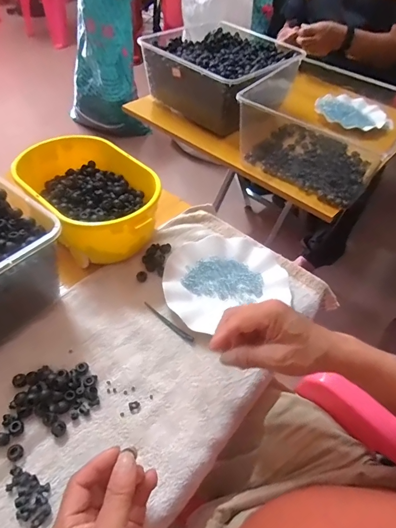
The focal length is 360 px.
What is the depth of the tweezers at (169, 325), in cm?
49.8
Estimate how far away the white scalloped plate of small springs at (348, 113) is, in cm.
95.9
